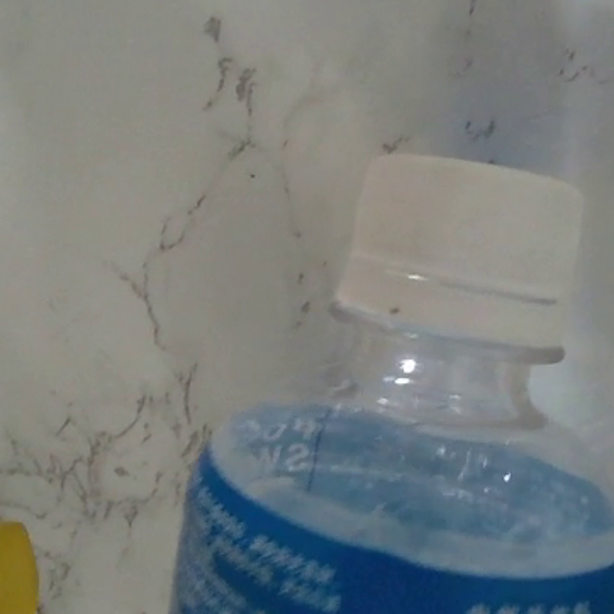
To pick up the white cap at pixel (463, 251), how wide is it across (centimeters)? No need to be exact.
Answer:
Probably around 4 cm.
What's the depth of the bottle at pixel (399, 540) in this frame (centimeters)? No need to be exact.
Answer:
Looks like 7 cm.
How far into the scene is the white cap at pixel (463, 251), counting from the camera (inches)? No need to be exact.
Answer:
About 4 in.
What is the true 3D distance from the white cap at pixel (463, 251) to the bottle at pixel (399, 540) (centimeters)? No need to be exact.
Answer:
Estimated: 5 cm.
